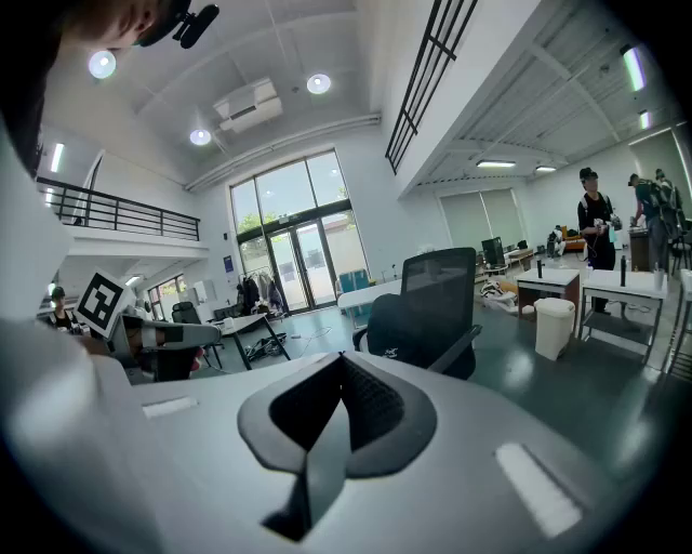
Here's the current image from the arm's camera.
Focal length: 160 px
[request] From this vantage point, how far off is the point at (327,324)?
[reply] approx. 3.2 m
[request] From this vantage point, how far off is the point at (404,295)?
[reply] approx. 1.0 m
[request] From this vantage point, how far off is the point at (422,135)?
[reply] approx. 2.0 m
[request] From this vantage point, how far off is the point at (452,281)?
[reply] approx. 0.7 m
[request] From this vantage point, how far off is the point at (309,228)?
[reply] approx. 4.4 m
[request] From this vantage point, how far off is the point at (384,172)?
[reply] approx. 3.9 m
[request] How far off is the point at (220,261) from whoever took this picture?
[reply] approx. 4.3 m
